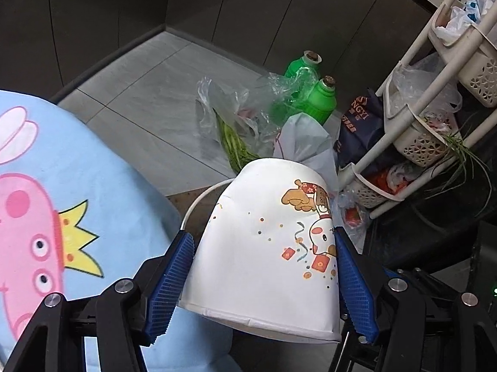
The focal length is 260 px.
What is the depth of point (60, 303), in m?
0.06
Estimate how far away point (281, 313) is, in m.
0.09
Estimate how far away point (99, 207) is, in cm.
17.6
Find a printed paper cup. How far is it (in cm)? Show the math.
Position in the image: (269, 251)
Opposite edges: (205, 226), (338, 268)
Size in pixels = sqrt((338 - 205)^2 + (268 - 226)^2) = 139 px
Actual size: about 6.1 cm
Distance from the camera = focal length * actual size / size in pixels = 260 * 6.1 / 139 = 11.4 cm
